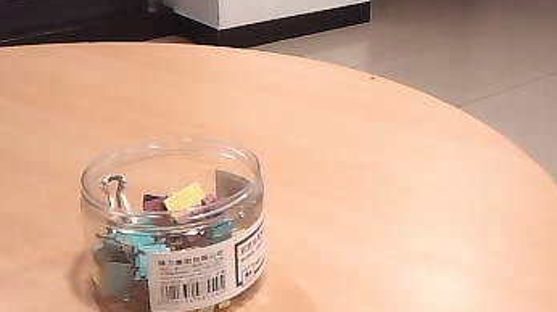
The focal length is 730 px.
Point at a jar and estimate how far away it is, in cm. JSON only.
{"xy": [137, 219], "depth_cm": 36.4}
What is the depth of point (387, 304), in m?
0.398
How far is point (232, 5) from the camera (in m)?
3.302
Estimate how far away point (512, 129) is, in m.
2.486
